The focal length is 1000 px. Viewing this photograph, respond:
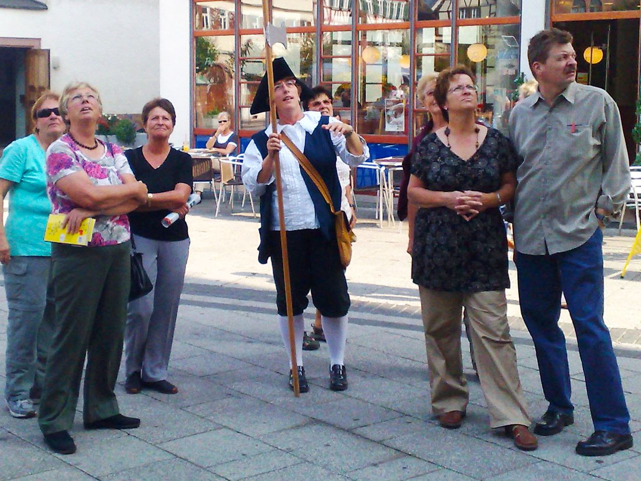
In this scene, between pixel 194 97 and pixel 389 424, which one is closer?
pixel 389 424

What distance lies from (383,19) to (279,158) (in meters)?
10.1

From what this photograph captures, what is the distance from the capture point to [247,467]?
15.0 ft

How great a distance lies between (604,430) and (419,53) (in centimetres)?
1099

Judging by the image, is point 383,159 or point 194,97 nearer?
point 383,159

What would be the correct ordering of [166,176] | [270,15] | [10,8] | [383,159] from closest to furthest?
[166,176] < [383,159] < [270,15] < [10,8]

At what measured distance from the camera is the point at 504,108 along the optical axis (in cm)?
1431

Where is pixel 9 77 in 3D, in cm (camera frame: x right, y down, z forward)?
(-875, -458, 2828)

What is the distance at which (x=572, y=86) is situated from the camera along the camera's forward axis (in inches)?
192

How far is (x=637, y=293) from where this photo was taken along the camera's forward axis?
8898 millimetres

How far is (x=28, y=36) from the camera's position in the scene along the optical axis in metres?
25.5

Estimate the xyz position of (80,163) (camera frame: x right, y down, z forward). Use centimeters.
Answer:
(-116, -37, 485)

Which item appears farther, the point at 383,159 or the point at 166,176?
the point at 383,159

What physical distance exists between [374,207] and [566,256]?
10.6 metres

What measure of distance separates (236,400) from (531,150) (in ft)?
7.11

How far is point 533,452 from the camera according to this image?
474 centimetres

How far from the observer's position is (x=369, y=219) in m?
14.3

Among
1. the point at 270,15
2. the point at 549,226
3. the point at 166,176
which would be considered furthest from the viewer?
the point at 270,15

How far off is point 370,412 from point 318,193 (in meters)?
1.30

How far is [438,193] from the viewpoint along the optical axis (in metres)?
5.00

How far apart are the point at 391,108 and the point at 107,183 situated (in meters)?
10.9

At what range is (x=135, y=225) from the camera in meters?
5.82

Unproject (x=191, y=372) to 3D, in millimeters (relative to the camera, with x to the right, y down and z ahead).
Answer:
(-821, 836, 6367)
